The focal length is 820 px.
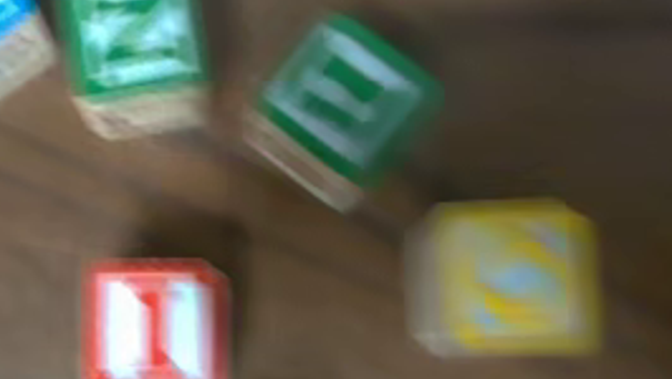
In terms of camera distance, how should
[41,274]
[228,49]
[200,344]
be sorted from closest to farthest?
[200,344], [41,274], [228,49]

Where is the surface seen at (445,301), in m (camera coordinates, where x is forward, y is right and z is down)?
(0.188, 0.023, 0.025)

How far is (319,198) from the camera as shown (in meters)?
0.220

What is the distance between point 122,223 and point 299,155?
5.1 centimetres

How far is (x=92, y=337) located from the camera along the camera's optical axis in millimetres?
174

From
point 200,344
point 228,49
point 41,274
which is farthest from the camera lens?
point 228,49

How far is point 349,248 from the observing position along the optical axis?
8.61 inches

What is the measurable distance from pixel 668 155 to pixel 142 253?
0.138 m

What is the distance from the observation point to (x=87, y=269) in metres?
0.207

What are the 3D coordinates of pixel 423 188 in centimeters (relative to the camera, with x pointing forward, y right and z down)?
(22.5, 2.1, 0.0)

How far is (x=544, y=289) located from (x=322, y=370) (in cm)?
5.7

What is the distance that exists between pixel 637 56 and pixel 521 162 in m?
0.042

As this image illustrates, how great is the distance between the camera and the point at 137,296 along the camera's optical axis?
0.178m

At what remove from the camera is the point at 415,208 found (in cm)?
22.4

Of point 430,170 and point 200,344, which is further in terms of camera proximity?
point 430,170

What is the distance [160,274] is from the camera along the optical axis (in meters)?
0.180

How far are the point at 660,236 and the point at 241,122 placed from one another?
111 mm

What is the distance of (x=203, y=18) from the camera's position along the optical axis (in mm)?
226

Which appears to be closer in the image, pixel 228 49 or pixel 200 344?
pixel 200 344

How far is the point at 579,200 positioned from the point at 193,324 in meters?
0.109

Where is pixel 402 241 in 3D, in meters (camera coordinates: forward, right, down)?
(0.221, 0.016, 0.014)

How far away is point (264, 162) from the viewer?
0.220 meters

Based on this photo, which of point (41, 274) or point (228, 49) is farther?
point (228, 49)
